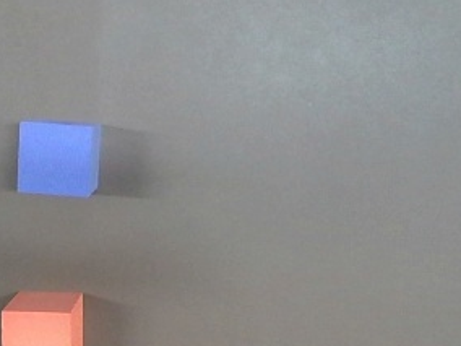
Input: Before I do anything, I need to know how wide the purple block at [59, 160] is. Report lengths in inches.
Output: Around 2.7 in
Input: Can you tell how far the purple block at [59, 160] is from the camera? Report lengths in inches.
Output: Around 20.7 in
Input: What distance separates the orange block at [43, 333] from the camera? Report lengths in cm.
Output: Around 55.7 cm
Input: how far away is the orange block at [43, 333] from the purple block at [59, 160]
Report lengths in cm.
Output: Around 15.6 cm
